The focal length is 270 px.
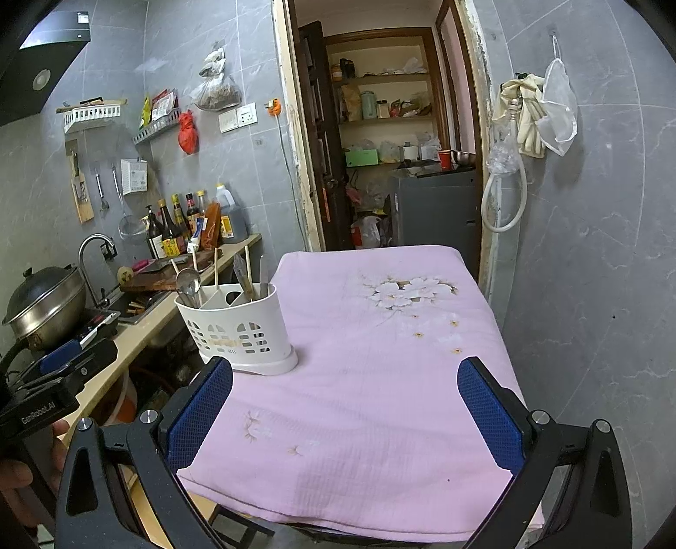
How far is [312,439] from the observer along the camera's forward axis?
26.1cm

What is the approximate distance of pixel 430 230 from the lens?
1323mm

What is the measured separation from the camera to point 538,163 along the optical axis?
2.062 feet

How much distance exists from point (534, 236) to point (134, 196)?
5.324ft

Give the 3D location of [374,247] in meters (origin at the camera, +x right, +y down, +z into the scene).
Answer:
(0.266, -0.198, 1.946)

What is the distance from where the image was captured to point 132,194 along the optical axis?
901 mm

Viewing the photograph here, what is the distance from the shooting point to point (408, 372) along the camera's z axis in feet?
1.130

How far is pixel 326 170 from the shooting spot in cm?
169.1

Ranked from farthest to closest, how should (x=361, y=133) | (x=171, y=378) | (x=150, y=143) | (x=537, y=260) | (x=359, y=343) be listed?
(x=361, y=133) → (x=150, y=143) → (x=171, y=378) → (x=537, y=260) → (x=359, y=343)

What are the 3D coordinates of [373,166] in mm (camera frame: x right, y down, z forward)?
(286, -879, 2051)

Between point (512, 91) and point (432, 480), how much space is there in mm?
953

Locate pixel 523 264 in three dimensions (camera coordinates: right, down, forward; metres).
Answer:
(0.708, -0.045, 0.845)

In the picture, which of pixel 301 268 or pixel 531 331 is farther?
pixel 531 331

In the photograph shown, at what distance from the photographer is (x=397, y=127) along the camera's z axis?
1.960m

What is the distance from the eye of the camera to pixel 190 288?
39.1cm

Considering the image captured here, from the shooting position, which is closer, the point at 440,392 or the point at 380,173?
the point at 440,392

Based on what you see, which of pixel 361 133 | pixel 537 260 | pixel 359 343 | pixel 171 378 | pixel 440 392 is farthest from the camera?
pixel 361 133

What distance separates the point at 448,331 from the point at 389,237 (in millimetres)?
1626

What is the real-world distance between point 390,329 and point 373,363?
0.084 meters

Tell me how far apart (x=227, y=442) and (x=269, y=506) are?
10.2 centimetres

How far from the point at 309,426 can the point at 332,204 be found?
1.624 meters

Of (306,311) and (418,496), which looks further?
(306,311)

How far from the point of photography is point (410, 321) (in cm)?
44.9
